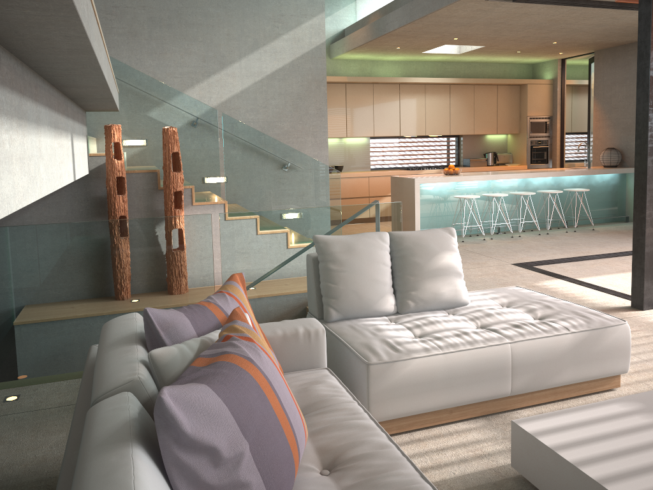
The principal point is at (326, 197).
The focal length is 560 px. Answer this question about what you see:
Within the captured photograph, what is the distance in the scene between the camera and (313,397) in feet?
7.37

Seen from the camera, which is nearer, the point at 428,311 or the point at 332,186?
the point at 428,311

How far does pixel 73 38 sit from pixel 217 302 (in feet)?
3.55

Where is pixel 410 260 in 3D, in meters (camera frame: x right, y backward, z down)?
(0.51, -3.41, 0.38)

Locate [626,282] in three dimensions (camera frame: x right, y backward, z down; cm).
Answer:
(295, -555, 84)

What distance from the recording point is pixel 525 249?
7.25 meters

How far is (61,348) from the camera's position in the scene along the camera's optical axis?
136 inches

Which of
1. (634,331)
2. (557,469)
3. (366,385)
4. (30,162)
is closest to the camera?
(557,469)

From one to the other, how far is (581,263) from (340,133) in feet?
15.8

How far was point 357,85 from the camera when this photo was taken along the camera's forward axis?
10.0 meters

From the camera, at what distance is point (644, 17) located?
4422 millimetres

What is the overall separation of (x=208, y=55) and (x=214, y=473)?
6.22 metres

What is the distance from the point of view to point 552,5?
6.54 m

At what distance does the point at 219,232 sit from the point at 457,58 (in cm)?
663

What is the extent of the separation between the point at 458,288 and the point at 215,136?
3232 mm

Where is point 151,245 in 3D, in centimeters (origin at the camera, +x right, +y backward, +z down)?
(-111, -359, 31)

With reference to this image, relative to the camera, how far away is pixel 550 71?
11.1 meters

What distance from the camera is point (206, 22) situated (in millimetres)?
6909

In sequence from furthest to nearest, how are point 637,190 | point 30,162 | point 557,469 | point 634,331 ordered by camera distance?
point 637,190, point 634,331, point 30,162, point 557,469

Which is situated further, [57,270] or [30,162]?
[57,270]

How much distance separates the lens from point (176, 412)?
127 centimetres

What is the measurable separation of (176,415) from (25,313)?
258cm

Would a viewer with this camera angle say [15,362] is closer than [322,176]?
Yes
